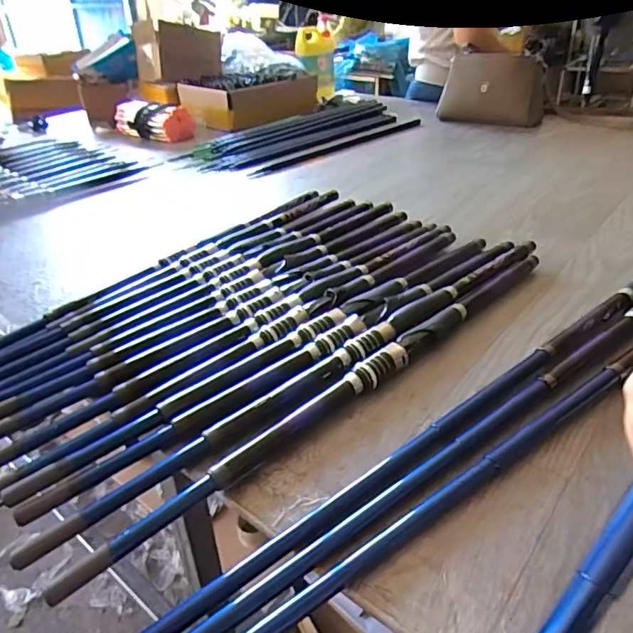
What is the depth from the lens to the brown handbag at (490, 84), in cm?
143.1
